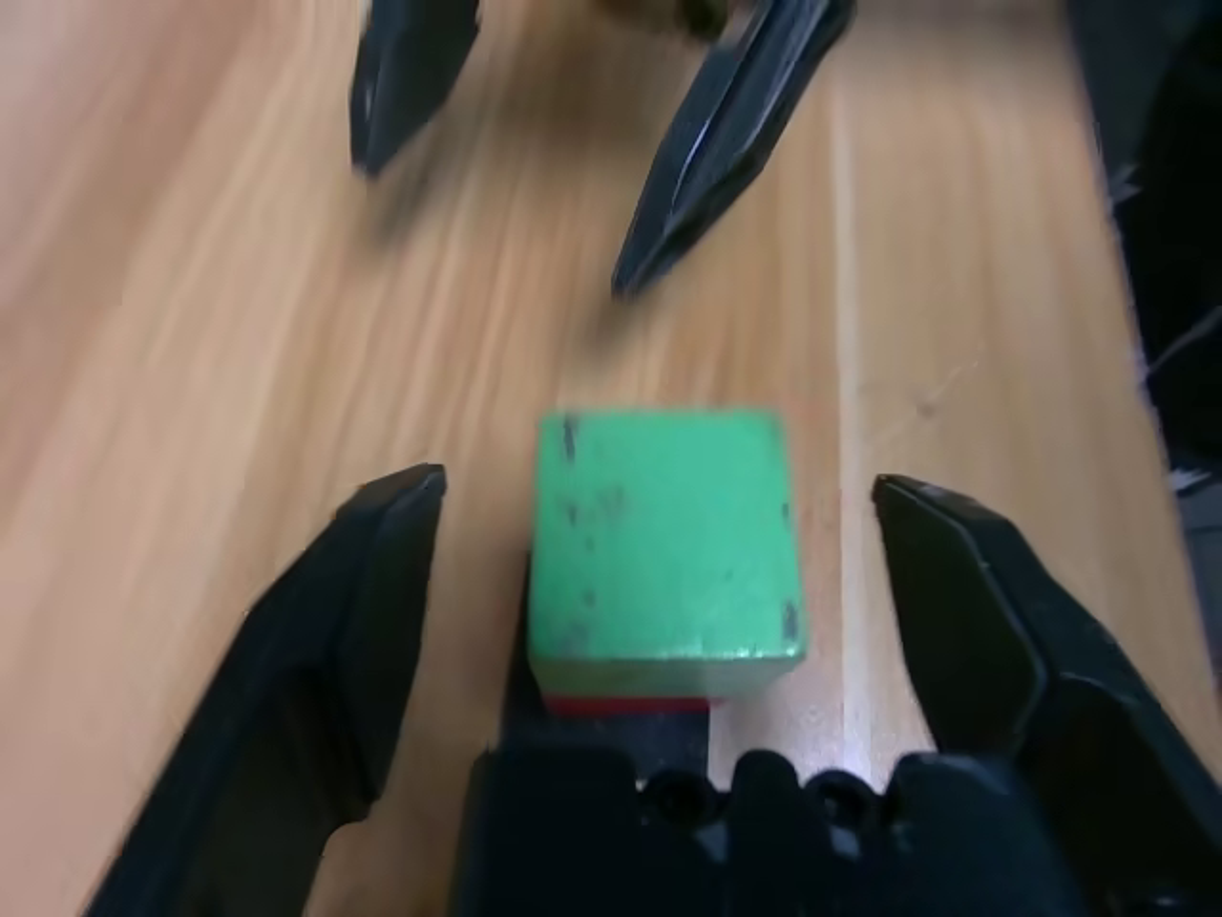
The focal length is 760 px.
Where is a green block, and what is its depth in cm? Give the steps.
Location: (663, 533)
Edge pixels: (531, 554), (797, 554)
Apparent span = 797 - 531 = 266 px
True span ~ 4.1 cm
Depth = focal length * true span / apparent span = 760 * 4.1 / 266 = 11.7 cm
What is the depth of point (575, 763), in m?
0.064
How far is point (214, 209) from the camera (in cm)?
25.4
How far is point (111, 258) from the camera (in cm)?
24.4
